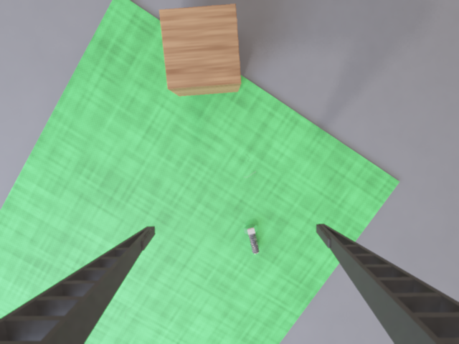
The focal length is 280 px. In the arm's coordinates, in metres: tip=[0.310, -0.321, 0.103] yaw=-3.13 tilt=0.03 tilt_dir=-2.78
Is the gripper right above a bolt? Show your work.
Bolt: pixel (252, 237)
Spot straight below the gripper: (231, 193)
Gap right in the picture: about 0.016 m
Gap up in the picture: about -0.035 m
Picture right, in the arm's axes = (cos(yaw), sin(yaw)) = (cos(-3.13), sin(-3.13)) = (-1.000, -0.012)
Picture up, in the arm's axes = (-sin(yaw), cos(yaw)) = (0.012, -1.000)
Move = gap right * picture right + gap up * picture up = 0.016 * (-1.000, -0.012) + (-0.035) * (0.012, -1.000) = (-0.016, 0.035) m
Goal = tip + move = (0.310, -0.321) + (-0.016, 0.035) = (0.294, -0.286) m
Length of the move = sqrt((-0.016)^2 + 0.035^2) = 0.038 m
Lined up (within 0.02 m)? 0.038 >= 0.02, so no
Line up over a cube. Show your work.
Cube: pixel (201, 49)
Spot straight below the gripper: (231, 193)
Gap right in the picture: about -0.018 m
Gap up in the picture: about 0.097 m
Picture right, in the arm's axes = (cos(yaw), sin(yaw)) = (cos(-3.13), sin(-3.13)) = (-1.000, -0.012)
Picture up, in the arm's axes = (-sin(yaw), cos(yaw)) = (0.012, -1.000)
Move = gap right * picture right + gap up * picture up = -0.018 * (-1.000, -0.012) + 0.097 * (0.012, -1.000) = (0.019, -0.097) m
Goal = tip + move = (0.310, -0.321) + (0.019, -0.097) = (0.329, -0.418) m
Length of the move = sqrt(0.019^2 + (-0.097)^2) = 0.099 m
Already lined up (within 0.02 m)? 0.099 >= 0.02, so no
